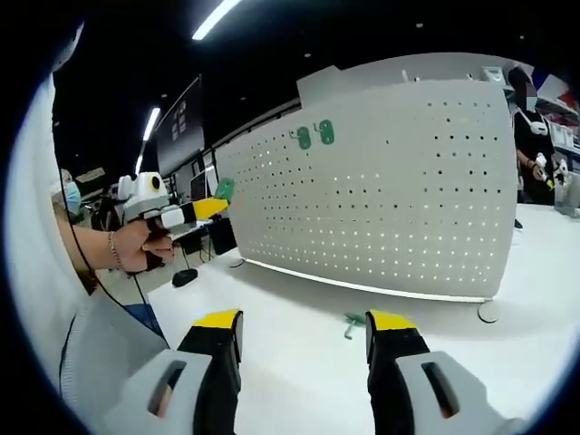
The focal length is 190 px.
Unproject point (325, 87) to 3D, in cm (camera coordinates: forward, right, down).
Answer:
(239.6, 37.6, -207.8)

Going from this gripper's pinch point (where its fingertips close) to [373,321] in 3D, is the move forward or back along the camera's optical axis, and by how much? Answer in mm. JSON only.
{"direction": "back", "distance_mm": 46}

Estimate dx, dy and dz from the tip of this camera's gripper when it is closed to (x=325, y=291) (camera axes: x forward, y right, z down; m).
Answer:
(0.269, 0.042, 0.094)

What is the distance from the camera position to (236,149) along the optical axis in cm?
47.1

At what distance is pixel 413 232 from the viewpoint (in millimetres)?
277

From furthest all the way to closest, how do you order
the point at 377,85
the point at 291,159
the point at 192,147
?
1. the point at 377,85
2. the point at 192,147
3. the point at 291,159

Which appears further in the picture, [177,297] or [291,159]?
[177,297]

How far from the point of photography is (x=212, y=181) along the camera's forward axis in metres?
5.170

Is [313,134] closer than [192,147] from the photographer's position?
Yes

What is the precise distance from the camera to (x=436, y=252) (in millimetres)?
260

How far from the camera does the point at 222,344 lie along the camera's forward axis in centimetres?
6.6

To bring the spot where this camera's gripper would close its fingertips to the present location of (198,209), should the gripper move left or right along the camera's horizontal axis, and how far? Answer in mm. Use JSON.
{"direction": "left", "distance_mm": 151}

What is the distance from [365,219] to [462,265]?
19.9 cm

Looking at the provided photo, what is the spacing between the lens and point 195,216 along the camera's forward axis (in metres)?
0.232

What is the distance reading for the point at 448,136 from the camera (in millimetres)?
195

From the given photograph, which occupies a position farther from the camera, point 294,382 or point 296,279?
point 296,279

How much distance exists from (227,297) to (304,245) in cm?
23.5

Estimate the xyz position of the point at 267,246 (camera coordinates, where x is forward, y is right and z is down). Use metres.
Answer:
(0.519, -0.092, 0.064)

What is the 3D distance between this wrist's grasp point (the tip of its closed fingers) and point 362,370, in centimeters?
17.6

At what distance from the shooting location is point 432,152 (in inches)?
8.61

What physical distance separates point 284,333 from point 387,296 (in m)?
0.209

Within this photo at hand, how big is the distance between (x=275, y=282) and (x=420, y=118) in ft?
1.532

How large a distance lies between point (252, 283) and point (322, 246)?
21.9 centimetres

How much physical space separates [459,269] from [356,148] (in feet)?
0.901

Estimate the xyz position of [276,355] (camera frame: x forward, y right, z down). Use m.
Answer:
(0.248, -0.038, 0.209)

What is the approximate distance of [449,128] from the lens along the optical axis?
0.188 metres

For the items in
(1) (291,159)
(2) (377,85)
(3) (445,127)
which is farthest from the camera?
(2) (377,85)
